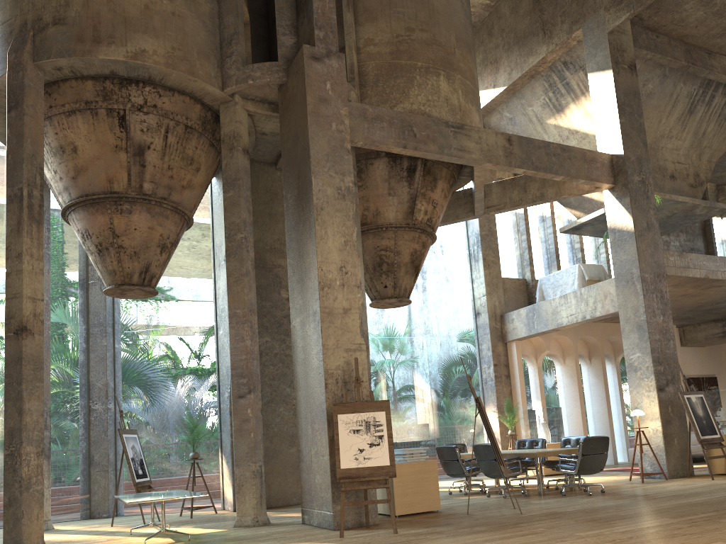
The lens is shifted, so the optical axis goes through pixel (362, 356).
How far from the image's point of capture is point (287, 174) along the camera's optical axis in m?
9.07

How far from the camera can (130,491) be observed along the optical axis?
127 ft

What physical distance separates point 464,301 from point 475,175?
48719 mm

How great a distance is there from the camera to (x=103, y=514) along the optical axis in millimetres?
11502

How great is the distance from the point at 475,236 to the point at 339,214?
28.5 feet

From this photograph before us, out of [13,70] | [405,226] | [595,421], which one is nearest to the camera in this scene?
[13,70]

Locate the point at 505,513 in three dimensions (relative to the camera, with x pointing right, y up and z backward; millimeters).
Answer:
(1856, -2052, -8136)

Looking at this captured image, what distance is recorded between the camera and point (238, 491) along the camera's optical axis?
8752 mm

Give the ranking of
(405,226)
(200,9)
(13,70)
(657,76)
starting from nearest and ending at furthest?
(13,70), (200,9), (405,226), (657,76)

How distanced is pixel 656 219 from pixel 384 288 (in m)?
5.54

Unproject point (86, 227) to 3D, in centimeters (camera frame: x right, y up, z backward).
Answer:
(-417, 194, -939)

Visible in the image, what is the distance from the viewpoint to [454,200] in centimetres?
1363

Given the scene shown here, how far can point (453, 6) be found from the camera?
37.1 ft

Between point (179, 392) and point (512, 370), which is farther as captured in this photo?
point (179, 392)

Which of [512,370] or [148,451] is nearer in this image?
[512,370]

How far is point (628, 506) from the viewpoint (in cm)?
789

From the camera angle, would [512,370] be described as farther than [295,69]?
Yes

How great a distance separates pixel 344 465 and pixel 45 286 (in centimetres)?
671

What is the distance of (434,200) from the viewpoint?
11.6 metres

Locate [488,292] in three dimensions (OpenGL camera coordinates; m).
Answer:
(3.20, 1.64, -15.93)

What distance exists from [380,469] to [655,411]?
6667mm

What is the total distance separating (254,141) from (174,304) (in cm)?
5166

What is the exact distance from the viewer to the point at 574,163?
11.8m
